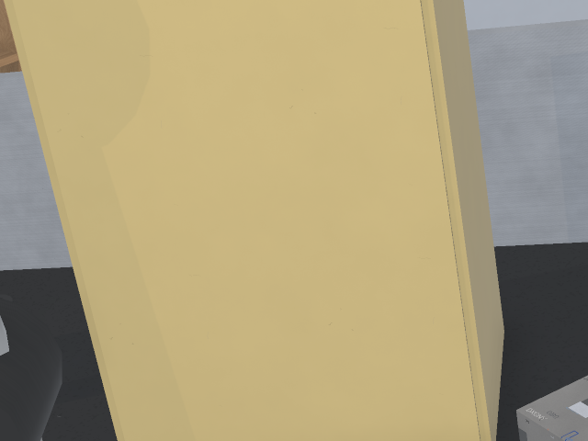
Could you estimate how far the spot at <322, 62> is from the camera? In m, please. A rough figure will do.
0.87 m.

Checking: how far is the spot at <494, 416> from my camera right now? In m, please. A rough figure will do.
1.01 m.

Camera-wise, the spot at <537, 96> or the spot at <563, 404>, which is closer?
The spot at <563, 404>.

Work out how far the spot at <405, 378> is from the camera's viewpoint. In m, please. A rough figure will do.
0.96 m.

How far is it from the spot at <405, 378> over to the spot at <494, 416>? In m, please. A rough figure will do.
0.09 m.

